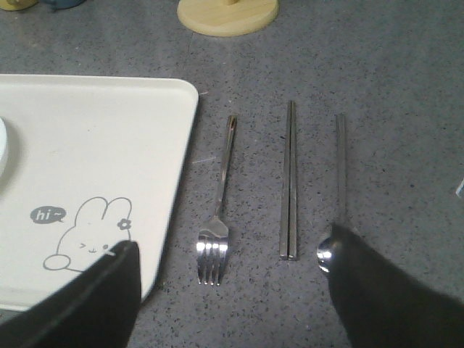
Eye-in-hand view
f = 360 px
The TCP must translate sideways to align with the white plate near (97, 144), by 14.1 centimeters left.
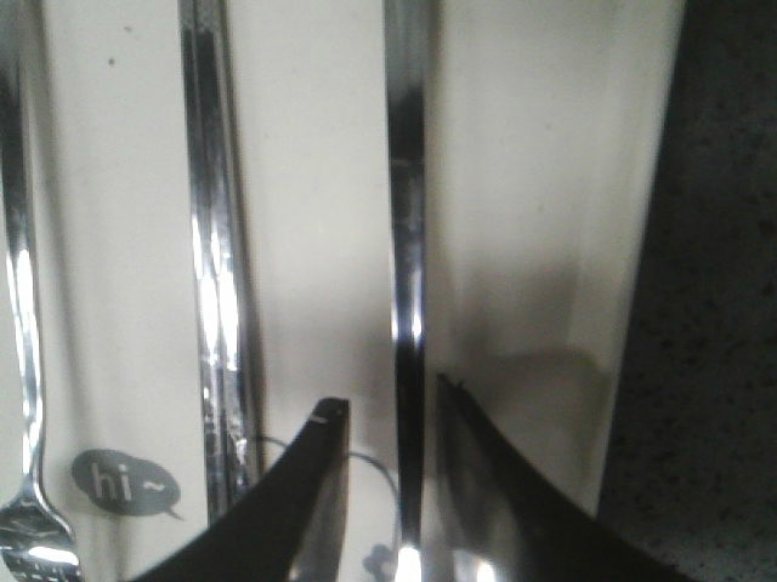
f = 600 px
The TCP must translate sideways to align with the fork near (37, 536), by 9.1 centimeters left.
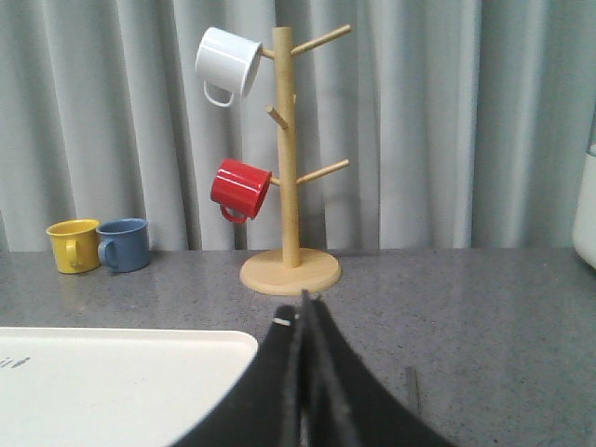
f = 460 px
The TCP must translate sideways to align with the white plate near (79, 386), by 21.1 centimeters left.
